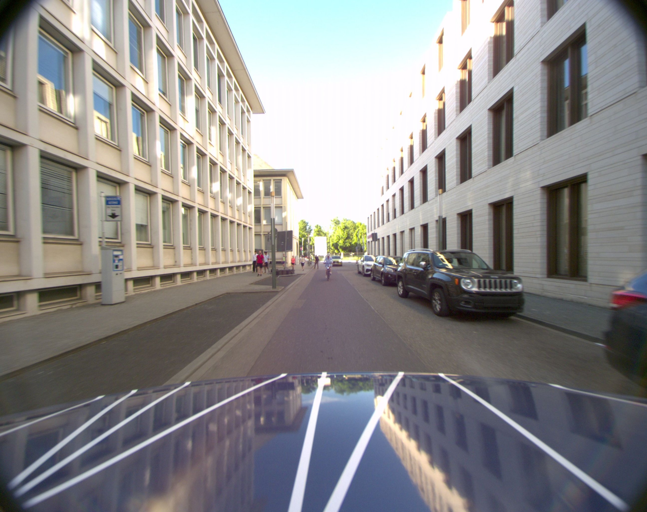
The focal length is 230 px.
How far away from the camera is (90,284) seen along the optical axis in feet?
21.1

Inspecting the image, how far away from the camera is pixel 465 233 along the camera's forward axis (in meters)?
12.2

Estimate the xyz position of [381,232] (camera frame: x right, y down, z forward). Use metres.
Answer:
(7.30, -3.31, 29.09)

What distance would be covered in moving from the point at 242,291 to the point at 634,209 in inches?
481

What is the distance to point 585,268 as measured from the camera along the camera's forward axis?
21.9ft

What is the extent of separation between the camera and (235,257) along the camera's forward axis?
660 inches

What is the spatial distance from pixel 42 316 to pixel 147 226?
170 inches

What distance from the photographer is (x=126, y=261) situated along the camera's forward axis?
7678 mm

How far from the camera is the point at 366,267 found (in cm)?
1607

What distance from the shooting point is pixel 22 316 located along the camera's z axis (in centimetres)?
509

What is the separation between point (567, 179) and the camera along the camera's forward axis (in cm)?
665

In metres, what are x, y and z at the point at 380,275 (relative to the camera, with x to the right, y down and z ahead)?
(2.89, 0.88, 11.73)

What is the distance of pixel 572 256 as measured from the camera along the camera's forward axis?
6.79 m

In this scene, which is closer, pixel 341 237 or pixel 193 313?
pixel 193 313

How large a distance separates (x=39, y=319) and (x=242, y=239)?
13095 millimetres

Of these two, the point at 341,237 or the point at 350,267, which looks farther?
the point at 341,237

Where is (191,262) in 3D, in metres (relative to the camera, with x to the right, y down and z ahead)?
(-6.79, 0.22, 11.56)

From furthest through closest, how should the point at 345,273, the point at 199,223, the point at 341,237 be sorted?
the point at 341,237 → the point at 345,273 → the point at 199,223

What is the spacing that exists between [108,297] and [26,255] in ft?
5.97

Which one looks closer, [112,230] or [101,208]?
[101,208]

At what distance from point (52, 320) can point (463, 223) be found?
15.8 m

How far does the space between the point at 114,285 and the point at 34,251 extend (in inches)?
67.5

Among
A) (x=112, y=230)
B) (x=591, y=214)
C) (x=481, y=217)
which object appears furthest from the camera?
(x=481, y=217)
